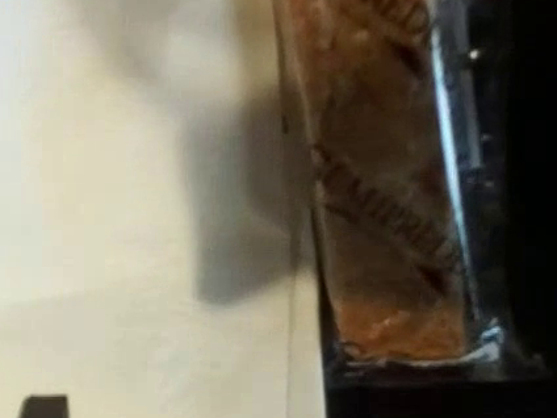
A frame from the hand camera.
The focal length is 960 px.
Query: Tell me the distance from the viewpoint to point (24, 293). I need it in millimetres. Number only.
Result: 205
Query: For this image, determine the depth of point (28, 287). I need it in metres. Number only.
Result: 0.20
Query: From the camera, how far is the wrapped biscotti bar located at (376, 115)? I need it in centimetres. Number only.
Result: 18
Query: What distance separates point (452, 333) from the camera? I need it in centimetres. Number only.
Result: 19
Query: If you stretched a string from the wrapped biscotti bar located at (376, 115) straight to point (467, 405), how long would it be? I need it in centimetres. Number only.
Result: 7
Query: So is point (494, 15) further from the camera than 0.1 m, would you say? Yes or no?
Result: Yes
